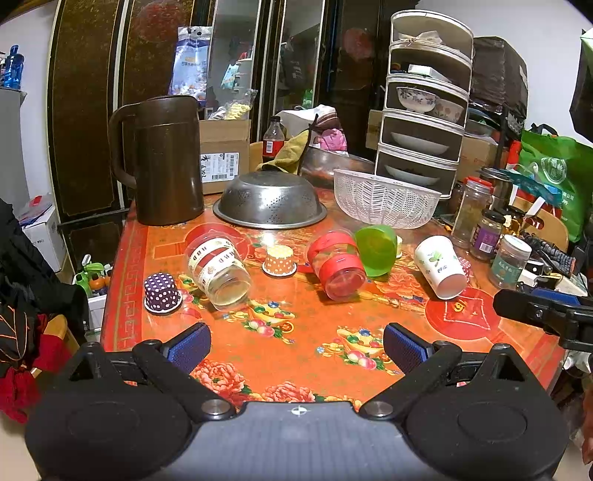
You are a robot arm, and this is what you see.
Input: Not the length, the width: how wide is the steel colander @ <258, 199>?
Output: 22.1 centimetres.
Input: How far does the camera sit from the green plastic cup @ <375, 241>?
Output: 37.6 centimetres.
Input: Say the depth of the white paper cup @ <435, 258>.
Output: 36.1 centimetres.
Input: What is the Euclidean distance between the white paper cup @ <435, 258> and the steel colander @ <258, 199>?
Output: 34.0 centimetres.
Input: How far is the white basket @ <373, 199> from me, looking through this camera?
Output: 49.3 centimetres.
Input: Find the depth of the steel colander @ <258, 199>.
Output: 52.6 centimetres.
